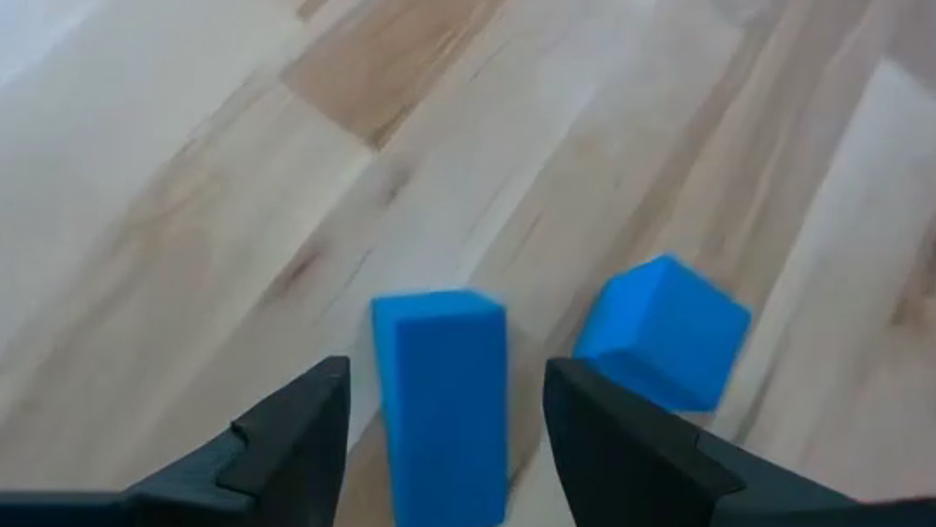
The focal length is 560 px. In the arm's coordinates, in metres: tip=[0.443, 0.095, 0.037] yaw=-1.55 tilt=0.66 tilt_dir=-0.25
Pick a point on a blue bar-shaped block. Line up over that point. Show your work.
Blue bar-shaped block: at (439, 412)
Going straight down, the gripper lands at: (423, 400)
Gap right in the image ≈ 0.005 m
Gap up in the image ≈ -0.003 m
Image right, in the arm's axes = (cos(yaw), sin(yaw)) = (cos(-1.55), sin(-1.55)) = (0.021, -1.000)
Image up, in the arm's axes = (-sin(yaw), cos(yaw)) = (1.000, 0.021)
Move = gap right × image right + gap up × image up = 0.005 × (0.021, -1.000) + (-0.003) × (1.000, 0.021) = (-0.003, -0.005) m
Goal = tip + move = (0.443, 0.095) + (-0.003, -0.005) = (0.440, 0.090) m
Length of the move = √((-0.003)² + (-0.005)²) = 0.006 m
Lined up already (within 0.02 m)? 0.006 < 0.02, so yes
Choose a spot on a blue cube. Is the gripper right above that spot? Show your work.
Blue cube: at (662, 332)
Going straight down, the gripper lands at: (423, 400)
Gap right in the image ≈ 0.060 m
Gap up in the image ≈ 0.017 m
Image right, in the arm's axes = (cos(yaw), sin(yaw)) = (cos(-1.55), sin(-1.55)) = (0.021, -1.000)
Image up, in the arm's axes = (-sin(yaw), cos(yaw)) = (1.000, 0.021)
Move = gap right × image right + gap up × image up = 0.060 × (0.021, -1.000) + 0.017 × (1.000, 0.021) = (0.018, -0.060) m
Goal = tip + move = (0.443, 0.095) + (0.018, -0.060) = (0.461, 0.035) m
Length of the move = √(0.018² + (-0.060)²) = 0.063 m
Lined up (within 0.02 m)? 0.063 ≥ 0.02, so no
